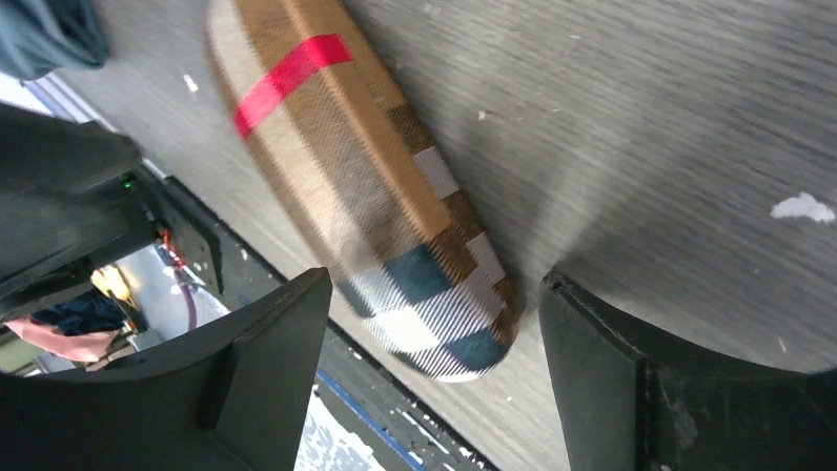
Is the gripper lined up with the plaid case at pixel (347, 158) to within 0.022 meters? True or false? False.
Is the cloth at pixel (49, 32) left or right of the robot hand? left
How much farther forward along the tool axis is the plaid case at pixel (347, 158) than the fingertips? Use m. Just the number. 0.02
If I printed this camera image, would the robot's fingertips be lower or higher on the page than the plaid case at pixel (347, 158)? Lower.
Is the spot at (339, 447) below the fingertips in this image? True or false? True.
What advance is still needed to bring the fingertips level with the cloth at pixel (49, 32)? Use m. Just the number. 0.19
